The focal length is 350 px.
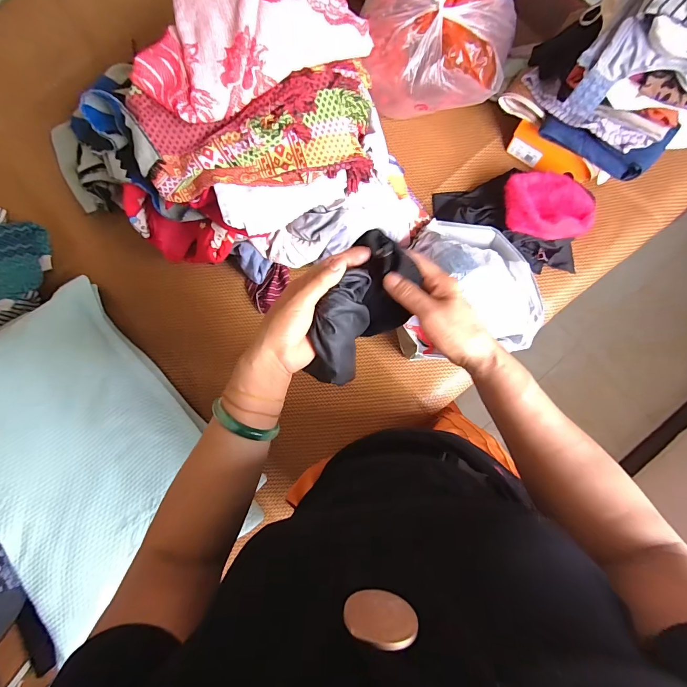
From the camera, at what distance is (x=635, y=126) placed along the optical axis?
721 millimetres

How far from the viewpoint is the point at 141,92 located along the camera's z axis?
0.651m

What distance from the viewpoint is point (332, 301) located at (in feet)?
1.076

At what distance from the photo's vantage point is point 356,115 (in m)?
0.693

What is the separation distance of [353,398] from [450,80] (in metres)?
0.777

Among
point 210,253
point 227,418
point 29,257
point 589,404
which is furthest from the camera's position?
point 589,404

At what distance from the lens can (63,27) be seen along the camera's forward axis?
1.072 meters

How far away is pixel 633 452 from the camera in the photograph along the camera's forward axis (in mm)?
1300

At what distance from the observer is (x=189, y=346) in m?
0.891

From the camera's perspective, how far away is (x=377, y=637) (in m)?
0.144

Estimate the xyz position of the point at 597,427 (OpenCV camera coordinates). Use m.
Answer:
(0.939, 0.310, 1.278)

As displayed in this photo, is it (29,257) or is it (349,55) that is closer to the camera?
(349,55)

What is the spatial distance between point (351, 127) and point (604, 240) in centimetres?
69.1

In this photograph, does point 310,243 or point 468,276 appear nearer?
point 468,276

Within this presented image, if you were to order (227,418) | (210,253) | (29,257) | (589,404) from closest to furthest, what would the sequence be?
1. (227,418)
2. (210,253)
3. (29,257)
4. (589,404)

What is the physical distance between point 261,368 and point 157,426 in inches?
21.96

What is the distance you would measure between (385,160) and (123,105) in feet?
1.767

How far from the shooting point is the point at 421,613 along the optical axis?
0.512 feet

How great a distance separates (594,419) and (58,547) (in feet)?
5.263

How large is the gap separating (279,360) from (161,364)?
27.83 inches

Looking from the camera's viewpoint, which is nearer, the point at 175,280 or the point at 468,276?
the point at 468,276

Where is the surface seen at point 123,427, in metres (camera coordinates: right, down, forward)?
(-0.465, 0.177, 0.732)

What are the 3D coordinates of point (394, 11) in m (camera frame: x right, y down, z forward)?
(0.116, -0.752, 0.782)
